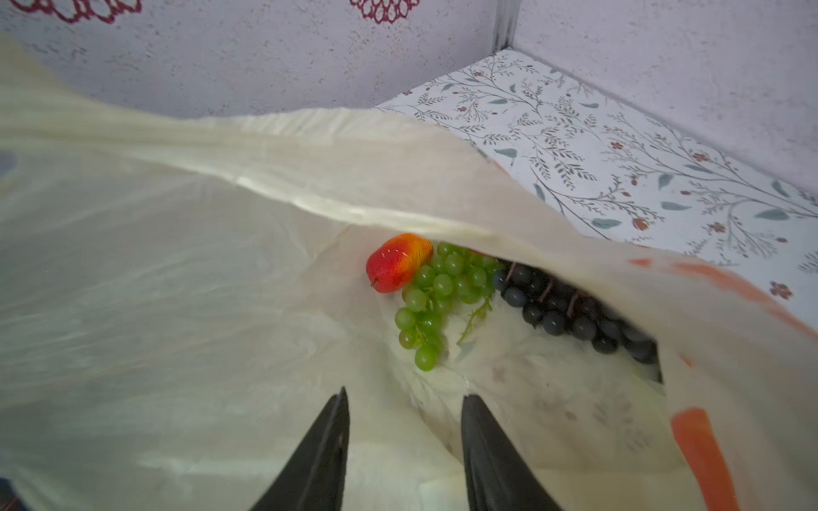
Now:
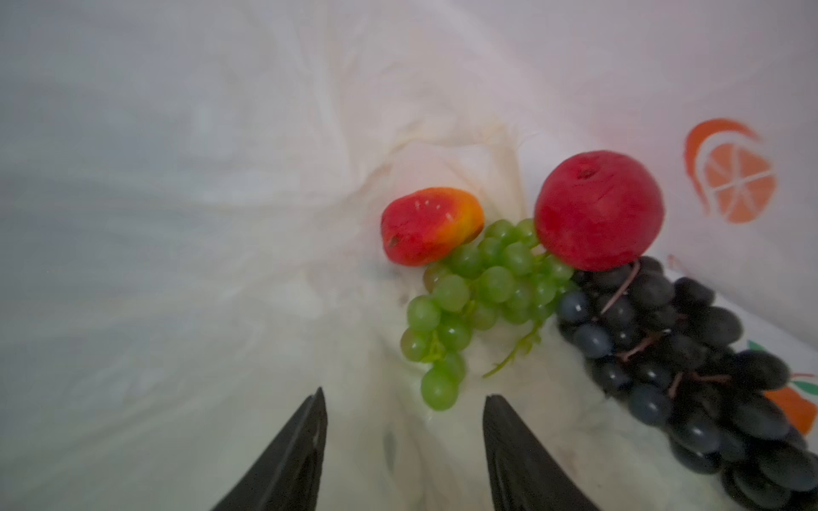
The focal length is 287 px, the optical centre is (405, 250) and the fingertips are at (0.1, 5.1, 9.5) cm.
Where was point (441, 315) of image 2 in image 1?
[415, 315]
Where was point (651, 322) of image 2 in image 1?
[545, 273]
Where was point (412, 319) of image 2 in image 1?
[399, 323]
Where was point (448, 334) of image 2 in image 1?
[426, 325]
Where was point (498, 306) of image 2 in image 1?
[449, 296]
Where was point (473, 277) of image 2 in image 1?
[429, 285]
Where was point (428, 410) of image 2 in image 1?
[422, 371]
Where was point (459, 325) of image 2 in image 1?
[432, 317]
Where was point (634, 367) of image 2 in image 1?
[545, 303]
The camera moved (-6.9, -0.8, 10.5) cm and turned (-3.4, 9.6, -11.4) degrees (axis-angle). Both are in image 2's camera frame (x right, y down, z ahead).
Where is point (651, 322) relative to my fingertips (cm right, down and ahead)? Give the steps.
In image 1: (545, 273)
Lens distortion: small
With the camera's turn undone = (545, 273) rotated by (3.4, -9.6, 11.4) degrees = (484, 276)
Parallax in x = 484 − 651 = -167 px
Pixels from centre = 484 − 405 = 79 px
Depth = (focal length × move right − pixels from centre × move ahead) / parallax = (287 × (-6.9) − 79 × 10.5) / (-167) = (-1980.3 − 829.5) / (-167) = -2809.8 / (-167) = 16.8 cm
Right of the camera ≈ 14.4 cm
Down from the camera ≈ 3.9 cm
Offset = (right, down, depth) − fingertips = (14.4, 3.9, 16.8) − (0.1, 5.1, 9.5) = (14.3, -1.2, 7.3) cm
If I closed now, would that point be between the fingertips? no
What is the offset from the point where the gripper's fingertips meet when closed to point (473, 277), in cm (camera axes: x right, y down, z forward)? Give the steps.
In image 1: (429, 285)
Lens distortion: small
With the camera's turn undone = (429, 285) rotated by (3.4, -9.6, 11.4) degrees = (375, 267)
Parallax in x = 375 − 473 = -98 px
Pixels from centre = 375 − 405 = -30 px
Depth = (focal length × move right − pixels from centre × move ahead) / parallax = (287 × (-6.9) − (-30) × 10.5) / (-98) = (-1980.3 − (-315)) / (-98) = -1665.3 / (-98) = 17.0 cm
Right of the camera = (x − centre x) × depth / focal length = (473 − 405) × 17.0 / 287 = 4.0 cm
Down from the camera = (y − centre y) × depth / focal length = (277 − 250) × 17.0 / 287 = 1.6 cm
Offset = (right, down, depth) − fingertips = (4.0, 1.6, 17.0) − (0.1, 5.1, 9.5) = (3.9, -3.5, 7.5) cm
If I closed now, would that point be between the fingertips? no
